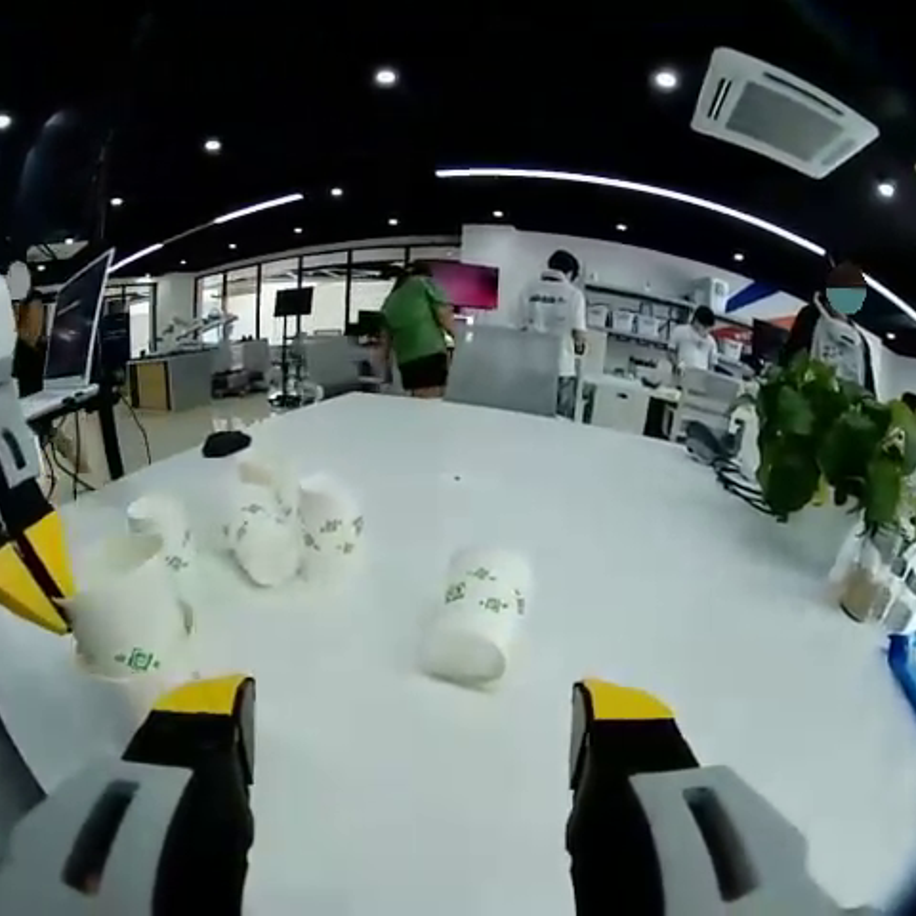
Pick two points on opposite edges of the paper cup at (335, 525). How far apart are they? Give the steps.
Physical size ≈ 5.4 cm
Edge pixels: (301, 528), (362, 524)
Apparent size = √((362 - 301)² + (528 - 524)²) = 61 px
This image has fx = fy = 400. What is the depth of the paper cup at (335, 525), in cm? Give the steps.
Depth = focal length × physical size / apparent size = 400 × 5.4 / 61 = 35.4 cm
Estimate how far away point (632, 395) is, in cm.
245.9
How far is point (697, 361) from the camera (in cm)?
306.5
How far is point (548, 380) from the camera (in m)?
1.50
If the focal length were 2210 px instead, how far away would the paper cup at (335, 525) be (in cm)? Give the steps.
Depth = focal length × physical size / apparent size = 2210 × 5.4 / 61 = 195.6 cm
